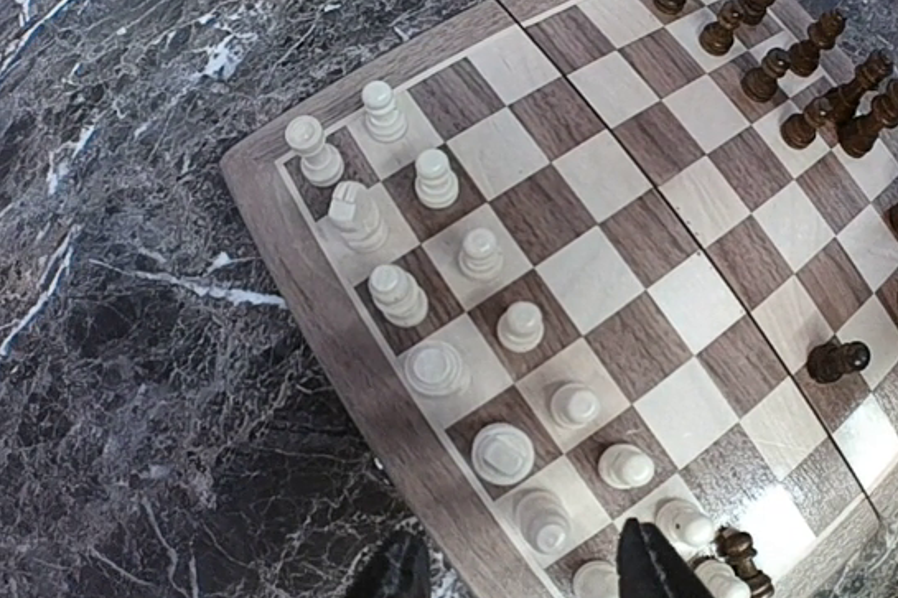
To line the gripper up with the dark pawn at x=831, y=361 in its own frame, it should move 4.6 inches to the right and 1.0 inches down.
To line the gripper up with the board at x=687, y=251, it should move 2.5 inches to the right and 0.1 inches up.
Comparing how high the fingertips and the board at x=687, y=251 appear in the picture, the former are lower.
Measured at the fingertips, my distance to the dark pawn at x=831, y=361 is 5.9 inches.
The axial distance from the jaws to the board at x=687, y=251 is 5.1 inches.
